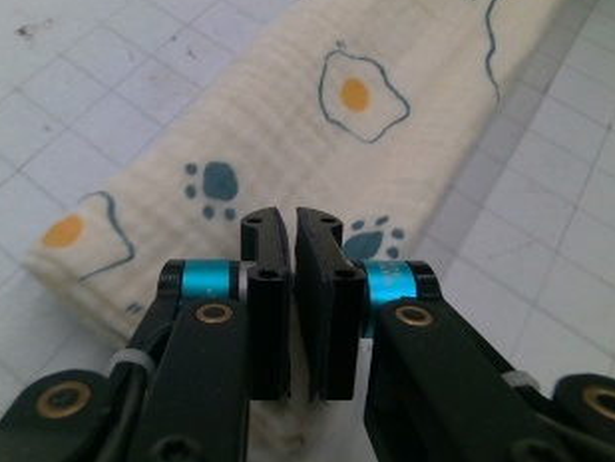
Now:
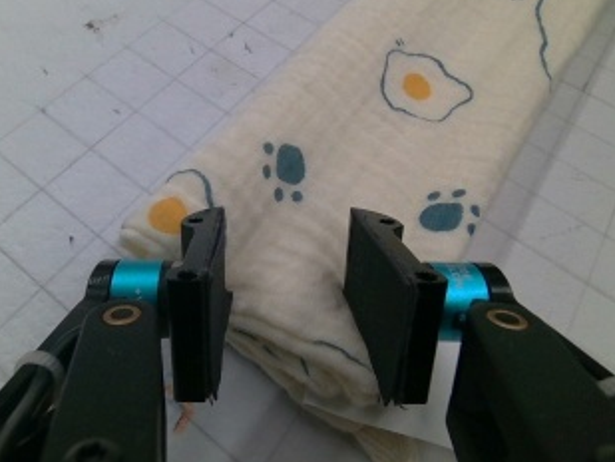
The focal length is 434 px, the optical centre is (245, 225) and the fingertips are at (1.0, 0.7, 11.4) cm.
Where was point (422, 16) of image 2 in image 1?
[368, 15]
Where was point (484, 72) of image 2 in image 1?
[425, 85]
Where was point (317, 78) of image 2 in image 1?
[245, 90]
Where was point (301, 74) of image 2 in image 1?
[228, 87]
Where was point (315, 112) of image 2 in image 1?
[244, 126]
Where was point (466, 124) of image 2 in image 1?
[399, 144]
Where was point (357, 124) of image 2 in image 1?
[291, 137]
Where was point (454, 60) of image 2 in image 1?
[397, 67]
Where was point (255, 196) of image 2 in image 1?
[174, 213]
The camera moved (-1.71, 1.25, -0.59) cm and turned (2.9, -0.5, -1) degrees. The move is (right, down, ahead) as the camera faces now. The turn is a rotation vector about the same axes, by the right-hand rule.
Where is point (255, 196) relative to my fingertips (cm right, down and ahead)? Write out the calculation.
Same point in image 1: (174, 213)
Lens distortion: small
Corrected for the turn = (174, 213) rotated by (-2.9, 0.5, 1) degrees = (178, 234)
Parallax in x = 178 - 255 = -77 px
Pixels from centre = 178 - 245 = -67 px
Depth = (focal length · move right - pixels from centre · move ahead) / parallax = (434 · (-1.71) - (-67) · (-0.59)) / (-77) = (-742.14 - 39.53) / (-77) = -781.67 / (-77) = 10.2 cm
Right of the camera = (x - centre x) · depth / focal length = (255 - 245) · 10.2 / 434 = 0.2 cm
Down from the camera = (y - centre y) · depth / focal length = (196 - 225) · 10.2 / 434 = -0.7 cm
Offset = (right, down, depth) - fingertips = (0.2, -0.7, 10.2) - (1.0, 0.7, 11.4) = (-0.8, -1.4, -1.2) cm
If I closed now, would that point be between the fingertips? maybe
